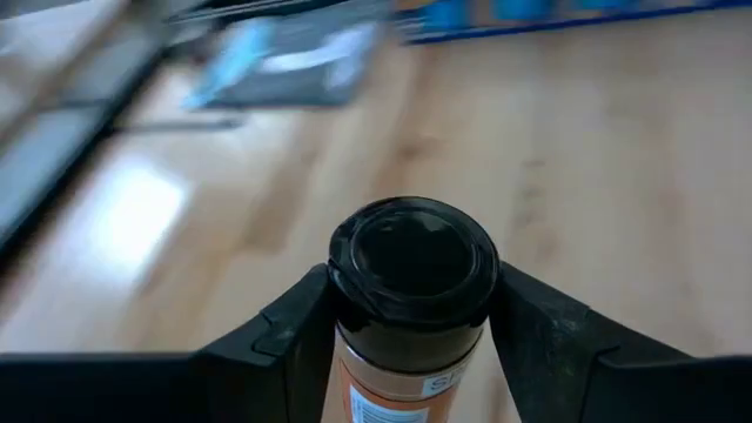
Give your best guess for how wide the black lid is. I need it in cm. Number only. 4.0
